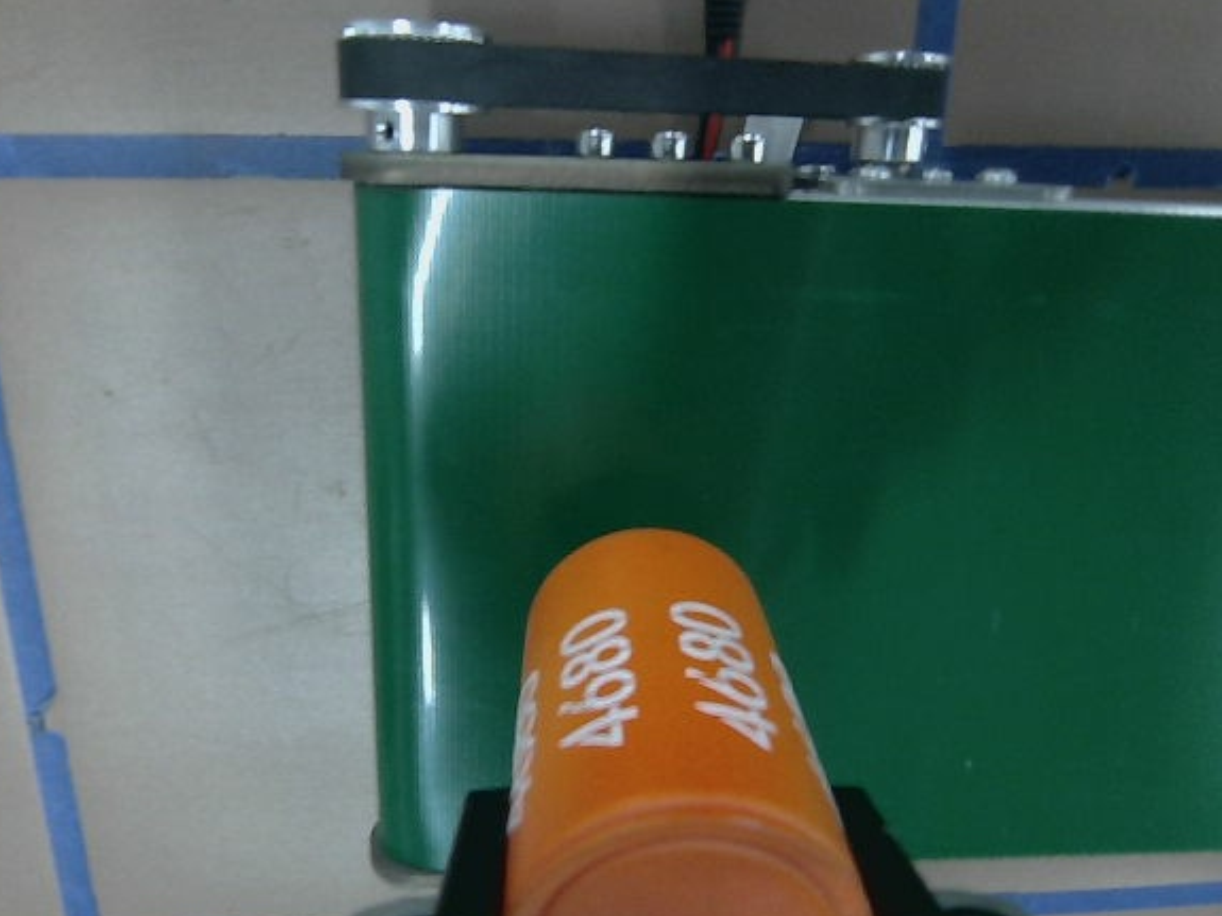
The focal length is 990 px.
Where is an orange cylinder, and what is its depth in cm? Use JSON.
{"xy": [681, 868], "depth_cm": 11.6}
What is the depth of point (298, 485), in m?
0.267
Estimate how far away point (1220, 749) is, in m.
0.228
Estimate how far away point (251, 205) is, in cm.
24.1
